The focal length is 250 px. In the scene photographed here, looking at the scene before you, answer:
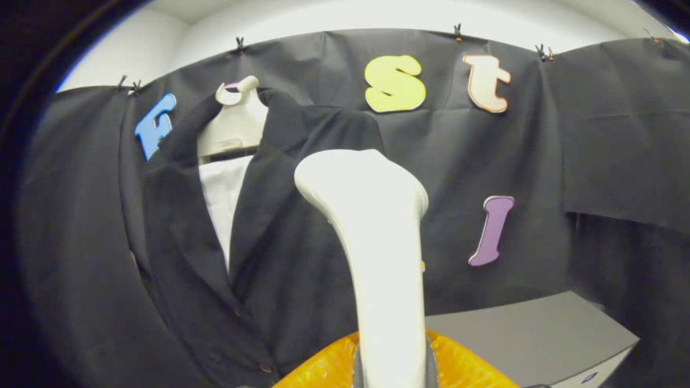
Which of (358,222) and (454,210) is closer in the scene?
(358,222)

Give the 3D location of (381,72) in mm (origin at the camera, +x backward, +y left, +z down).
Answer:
(-759, -96, -473)

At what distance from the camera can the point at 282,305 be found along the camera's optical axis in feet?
0.982

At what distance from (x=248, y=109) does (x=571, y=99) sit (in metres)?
1.023

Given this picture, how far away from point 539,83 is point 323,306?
1.174 meters

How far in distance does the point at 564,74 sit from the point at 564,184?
536 mm

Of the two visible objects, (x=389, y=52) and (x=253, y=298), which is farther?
(x=389, y=52)

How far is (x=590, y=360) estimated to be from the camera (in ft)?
0.603

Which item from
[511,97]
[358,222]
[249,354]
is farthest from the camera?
[511,97]

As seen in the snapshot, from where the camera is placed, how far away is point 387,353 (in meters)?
0.086

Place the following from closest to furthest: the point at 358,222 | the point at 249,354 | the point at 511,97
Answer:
1. the point at 358,222
2. the point at 249,354
3. the point at 511,97

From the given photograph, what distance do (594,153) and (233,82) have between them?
128.5 cm

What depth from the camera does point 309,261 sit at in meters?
0.307

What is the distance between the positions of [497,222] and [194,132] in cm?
92.1

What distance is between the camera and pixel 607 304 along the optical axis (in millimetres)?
442

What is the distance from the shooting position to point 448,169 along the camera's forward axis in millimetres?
750

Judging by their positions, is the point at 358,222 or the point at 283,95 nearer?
the point at 358,222

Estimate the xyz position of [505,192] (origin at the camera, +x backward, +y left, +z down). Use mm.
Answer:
(-772, -559, -26)

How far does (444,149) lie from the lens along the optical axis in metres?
0.751

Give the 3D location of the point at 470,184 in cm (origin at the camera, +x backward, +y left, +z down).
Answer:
(-76.7, -40.6, -4.8)

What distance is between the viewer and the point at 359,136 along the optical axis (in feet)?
1.106

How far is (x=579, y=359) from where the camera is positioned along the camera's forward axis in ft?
0.664

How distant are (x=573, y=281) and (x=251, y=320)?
3.810ft
